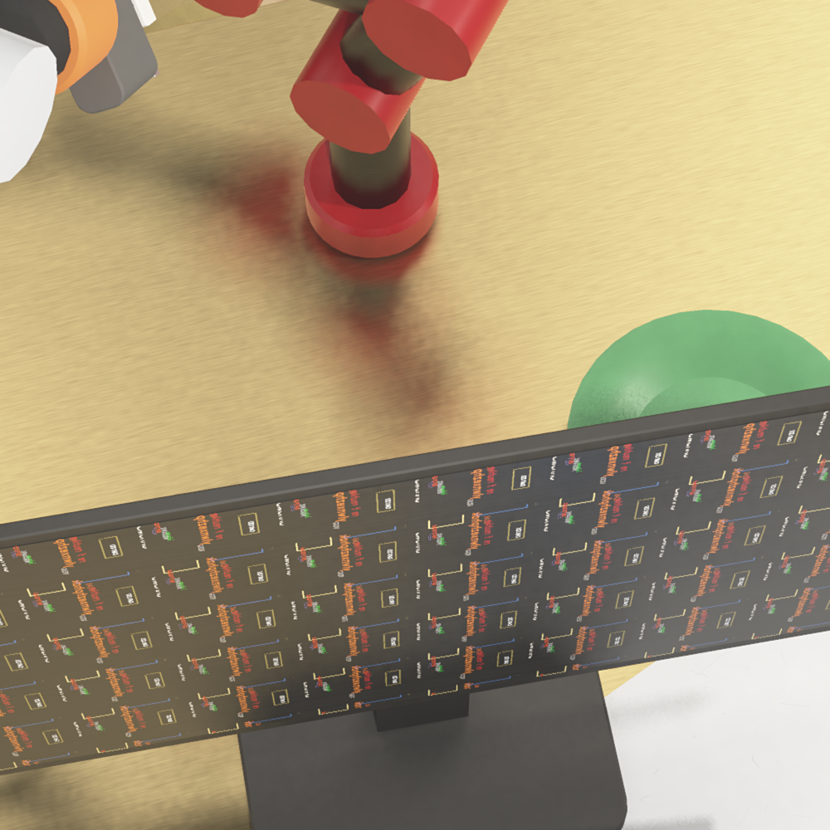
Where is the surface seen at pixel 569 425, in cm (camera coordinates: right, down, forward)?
(9.7, 0.7, 147.0)

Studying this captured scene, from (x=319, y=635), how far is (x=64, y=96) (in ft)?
1.81

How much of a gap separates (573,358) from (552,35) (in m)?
0.25

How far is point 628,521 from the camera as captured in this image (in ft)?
3.71

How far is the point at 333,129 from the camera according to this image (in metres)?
1.42

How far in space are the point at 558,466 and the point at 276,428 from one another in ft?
1.52

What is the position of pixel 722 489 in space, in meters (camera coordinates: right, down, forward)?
(0.146, 0.035, 1.114)

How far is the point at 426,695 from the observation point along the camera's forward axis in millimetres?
1316

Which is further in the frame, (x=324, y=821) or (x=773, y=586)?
(x=324, y=821)

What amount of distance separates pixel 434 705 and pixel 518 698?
61mm

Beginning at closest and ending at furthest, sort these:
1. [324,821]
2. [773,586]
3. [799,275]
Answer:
[773,586]
[324,821]
[799,275]

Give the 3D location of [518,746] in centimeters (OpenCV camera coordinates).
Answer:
(6.1, 19.7, 139.2)

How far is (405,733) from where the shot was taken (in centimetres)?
139.6

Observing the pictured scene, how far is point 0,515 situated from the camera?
146.7 centimetres

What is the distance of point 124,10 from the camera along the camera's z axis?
1152 millimetres

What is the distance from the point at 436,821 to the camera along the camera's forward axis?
1.37 m

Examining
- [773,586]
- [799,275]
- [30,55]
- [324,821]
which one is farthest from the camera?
[799,275]

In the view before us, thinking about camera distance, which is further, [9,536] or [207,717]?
[207,717]

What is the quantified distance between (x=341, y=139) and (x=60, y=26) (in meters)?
0.37

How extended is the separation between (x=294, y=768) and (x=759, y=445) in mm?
435

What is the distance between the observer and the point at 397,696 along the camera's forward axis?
1309mm

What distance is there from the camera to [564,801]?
1378 millimetres

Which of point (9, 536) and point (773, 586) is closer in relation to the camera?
point (9, 536)
